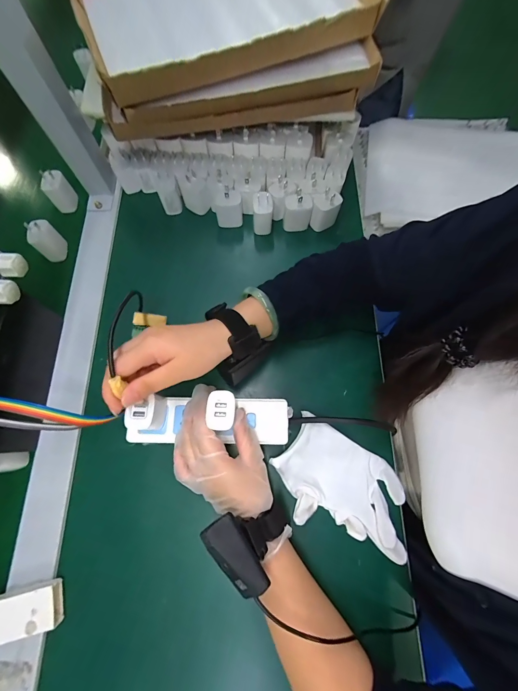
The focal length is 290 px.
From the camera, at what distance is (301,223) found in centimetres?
45.3

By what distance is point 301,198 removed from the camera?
16.31 inches

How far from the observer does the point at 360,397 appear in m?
0.39

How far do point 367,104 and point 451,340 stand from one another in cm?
86.3

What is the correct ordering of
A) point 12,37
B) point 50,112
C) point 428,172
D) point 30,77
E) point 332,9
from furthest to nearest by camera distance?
point 428,172, point 332,9, point 50,112, point 30,77, point 12,37

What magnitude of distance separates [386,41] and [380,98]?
0.757 ft

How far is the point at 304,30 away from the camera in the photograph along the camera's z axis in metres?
0.36

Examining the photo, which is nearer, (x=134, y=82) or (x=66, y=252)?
(x=134, y=82)

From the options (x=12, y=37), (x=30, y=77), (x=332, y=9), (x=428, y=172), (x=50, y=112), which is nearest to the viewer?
(x=12, y=37)

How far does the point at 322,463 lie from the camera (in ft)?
1.19

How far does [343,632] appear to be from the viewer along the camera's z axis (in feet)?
0.90

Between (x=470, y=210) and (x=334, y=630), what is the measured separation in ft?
1.34

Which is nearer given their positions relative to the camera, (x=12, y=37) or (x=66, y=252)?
(x=12, y=37)

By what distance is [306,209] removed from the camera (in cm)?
42.6

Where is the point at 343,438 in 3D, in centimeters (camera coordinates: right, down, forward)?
(10.7, 11.8, 36.7)

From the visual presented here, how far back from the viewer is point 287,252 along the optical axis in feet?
1.54

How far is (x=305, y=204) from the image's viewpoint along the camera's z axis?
42.3 centimetres

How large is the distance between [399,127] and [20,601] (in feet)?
3.29

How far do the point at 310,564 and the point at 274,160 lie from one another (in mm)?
538

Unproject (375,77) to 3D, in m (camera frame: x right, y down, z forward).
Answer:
(0.169, -0.389, 0.420)

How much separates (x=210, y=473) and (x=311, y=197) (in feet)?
1.29

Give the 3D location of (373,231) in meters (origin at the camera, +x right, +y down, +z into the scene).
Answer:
(0.254, -0.253, 0.639)

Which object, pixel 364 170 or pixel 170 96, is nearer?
pixel 170 96
